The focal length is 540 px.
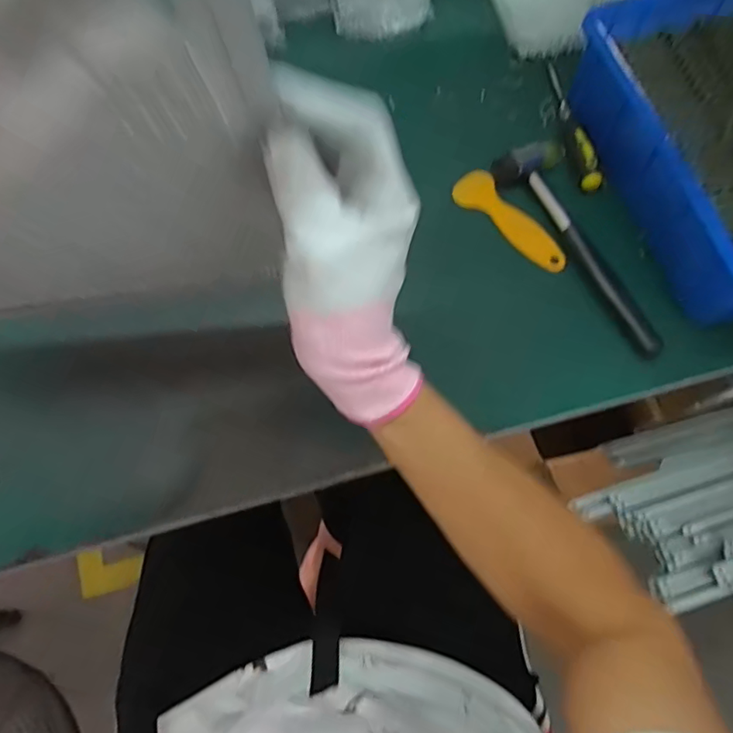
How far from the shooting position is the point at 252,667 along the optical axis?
0.50m

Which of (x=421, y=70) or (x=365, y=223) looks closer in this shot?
(x=365, y=223)

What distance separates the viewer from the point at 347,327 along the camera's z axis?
0.25 meters

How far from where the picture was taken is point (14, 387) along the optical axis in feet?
1.41

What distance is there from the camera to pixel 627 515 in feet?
1.86

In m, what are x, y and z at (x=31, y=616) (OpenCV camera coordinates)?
(-0.648, 0.483, 1.047)

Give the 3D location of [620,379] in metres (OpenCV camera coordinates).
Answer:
(0.219, 0.011, 0.468)

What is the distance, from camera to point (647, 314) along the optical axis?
467 mm

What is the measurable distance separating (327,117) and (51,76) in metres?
0.10

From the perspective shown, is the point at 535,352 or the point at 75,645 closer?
the point at 535,352

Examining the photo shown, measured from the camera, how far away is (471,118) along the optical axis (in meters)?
0.53

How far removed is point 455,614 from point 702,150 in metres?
0.45

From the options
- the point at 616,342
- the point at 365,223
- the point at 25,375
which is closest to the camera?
the point at 365,223

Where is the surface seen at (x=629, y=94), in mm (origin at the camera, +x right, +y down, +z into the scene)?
(221, -228, 454)

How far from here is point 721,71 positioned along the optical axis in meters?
0.48

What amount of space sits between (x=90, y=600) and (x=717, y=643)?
1.29 meters

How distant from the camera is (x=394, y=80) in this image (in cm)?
53.7

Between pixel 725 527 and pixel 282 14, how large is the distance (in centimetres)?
68.7

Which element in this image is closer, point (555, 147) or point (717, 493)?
point (555, 147)

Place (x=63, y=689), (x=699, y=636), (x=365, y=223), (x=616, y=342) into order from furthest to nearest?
(x=699, y=636) > (x=63, y=689) > (x=616, y=342) > (x=365, y=223)

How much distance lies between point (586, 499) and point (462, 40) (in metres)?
0.50

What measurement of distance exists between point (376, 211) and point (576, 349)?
0.32m

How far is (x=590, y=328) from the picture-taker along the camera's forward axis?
1.605ft
